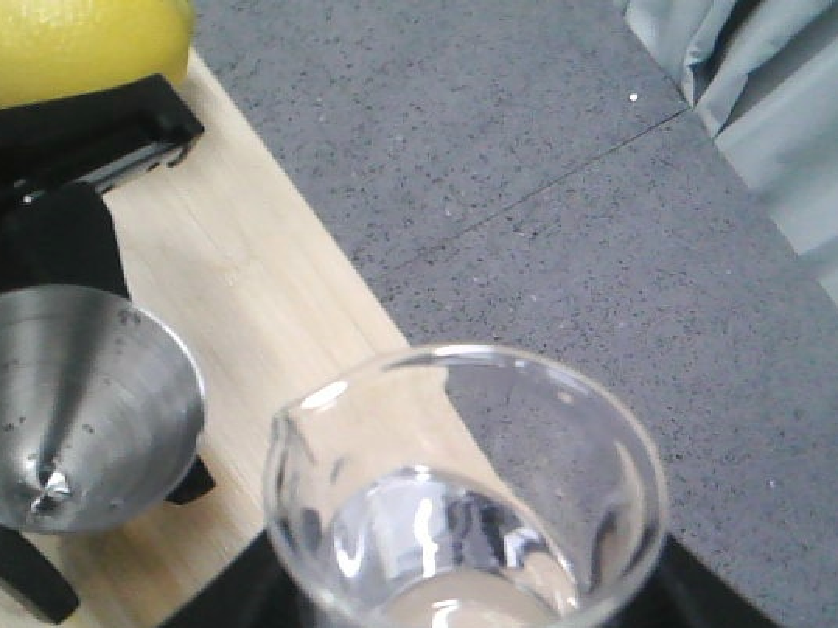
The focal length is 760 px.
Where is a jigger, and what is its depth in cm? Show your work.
Position in the image: (75, 408)
Opposite edges: (84, 286), (84, 530)
Size in pixels = 530 - 286 = 244 px
Actual size ≈ 4.4 cm
Distance = focal length * actual size / size in pixels = 760 * 4.4 / 244 = 13.7 cm
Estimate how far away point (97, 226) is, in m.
0.16
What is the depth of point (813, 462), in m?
0.46
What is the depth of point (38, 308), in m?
0.14
